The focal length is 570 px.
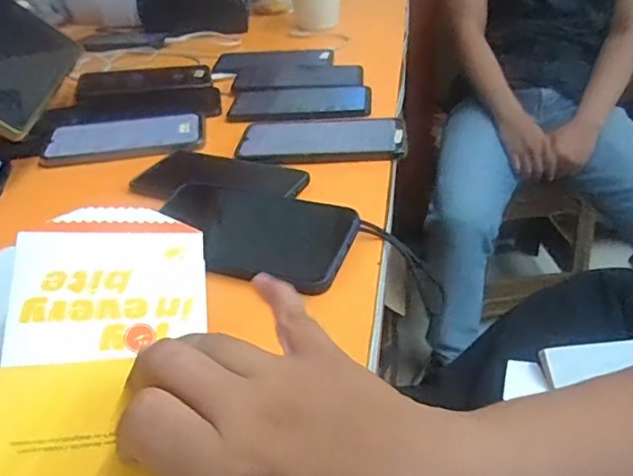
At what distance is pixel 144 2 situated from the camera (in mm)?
946

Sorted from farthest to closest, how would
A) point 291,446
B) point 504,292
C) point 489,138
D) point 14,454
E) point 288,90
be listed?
1. point 504,292
2. point 489,138
3. point 288,90
4. point 14,454
5. point 291,446

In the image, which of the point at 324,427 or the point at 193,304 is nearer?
the point at 324,427

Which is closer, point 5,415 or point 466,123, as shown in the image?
point 5,415

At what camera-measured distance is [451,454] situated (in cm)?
21.5

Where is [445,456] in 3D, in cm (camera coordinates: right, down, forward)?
(4.9, 8.2, 21.3)

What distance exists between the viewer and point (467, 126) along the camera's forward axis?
3.947 feet

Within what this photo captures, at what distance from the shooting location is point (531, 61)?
47.71 inches

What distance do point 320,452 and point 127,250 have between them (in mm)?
200

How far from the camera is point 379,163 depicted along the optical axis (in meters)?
0.546

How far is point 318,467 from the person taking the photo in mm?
199

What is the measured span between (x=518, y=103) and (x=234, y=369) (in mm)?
1155

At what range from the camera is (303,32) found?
93.2 centimetres

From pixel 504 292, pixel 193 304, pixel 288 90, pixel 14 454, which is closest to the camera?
pixel 14 454

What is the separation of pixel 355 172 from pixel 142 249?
0.252 metres

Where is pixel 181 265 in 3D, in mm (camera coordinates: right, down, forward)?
(-84, 17, 353)

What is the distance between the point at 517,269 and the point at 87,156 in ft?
4.955

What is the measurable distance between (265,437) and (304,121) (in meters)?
0.464

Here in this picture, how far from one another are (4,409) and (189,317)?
0.384ft

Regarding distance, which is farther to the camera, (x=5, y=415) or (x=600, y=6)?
(x=600, y=6)

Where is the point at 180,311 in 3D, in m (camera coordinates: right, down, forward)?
(-0.081, 0.044, 0.336)

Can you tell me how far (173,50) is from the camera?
88.3cm

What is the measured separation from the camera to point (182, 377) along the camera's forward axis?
213 millimetres
